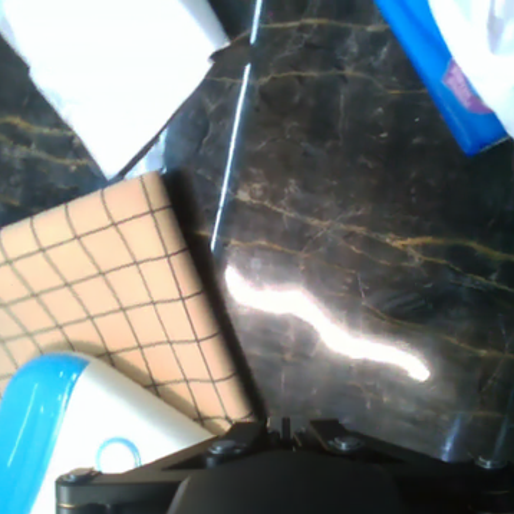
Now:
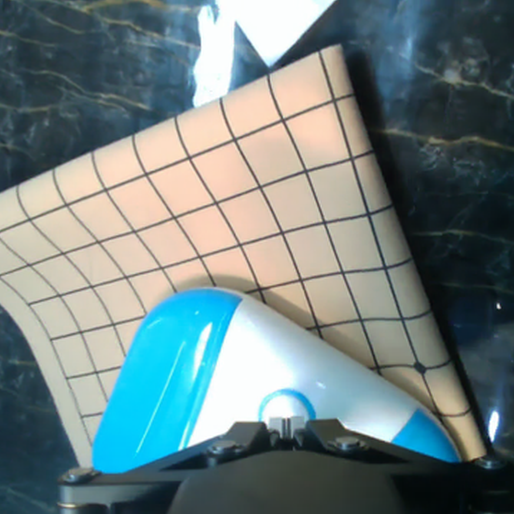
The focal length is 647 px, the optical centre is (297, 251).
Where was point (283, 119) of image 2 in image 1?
[114, 224]
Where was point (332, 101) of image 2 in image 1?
[150, 212]
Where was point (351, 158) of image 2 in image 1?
[167, 255]
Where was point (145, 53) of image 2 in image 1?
[16, 162]
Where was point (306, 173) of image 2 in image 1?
[136, 264]
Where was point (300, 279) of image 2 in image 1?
[139, 346]
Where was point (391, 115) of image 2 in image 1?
[202, 221]
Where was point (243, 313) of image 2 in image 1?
[90, 375]
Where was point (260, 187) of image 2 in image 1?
[101, 274]
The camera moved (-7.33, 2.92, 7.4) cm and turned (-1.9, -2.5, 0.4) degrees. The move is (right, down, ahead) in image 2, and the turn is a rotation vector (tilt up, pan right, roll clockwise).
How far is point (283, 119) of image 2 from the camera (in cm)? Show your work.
Match in image 1: (114, 224)
Lens distortion: small
Corrected for the turn = (114, 224) rotated by (1.9, 2.5, -0.4) degrees = (144, 204)
Parallax in x = 144 − 283 = -139 px
Pixels from centre = 144 − 297 = -153 px
Depth = (focal length × move right − pixels from centre × move ahead) / parallax = (647 × (-7.33) − (-153) × 7.4) / (-139) = (-4742.51 − (-1132.2)) / (-139) = -3610.31 / (-139) = 26.0 cm
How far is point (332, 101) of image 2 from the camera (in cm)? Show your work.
Match in image 1: (150, 212)
Lens distortion: small
Corrected for the turn = (150, 212) rotated by (1.9, 2.5, -0.4) degrees = (179, 192)
Parallax in x = 179 − 332 = -153 px
Pixels from centre = 179 − 297 = -118 px
Depth = (focal length × move right − pixels from centre × move ahead) / parallax = (647 × (-7.33) − (-118) × 7.4) / (-153) = (-4742.51 − (-873.2)) / (-153) = -3869.31 / (-153) = 25.3 cm
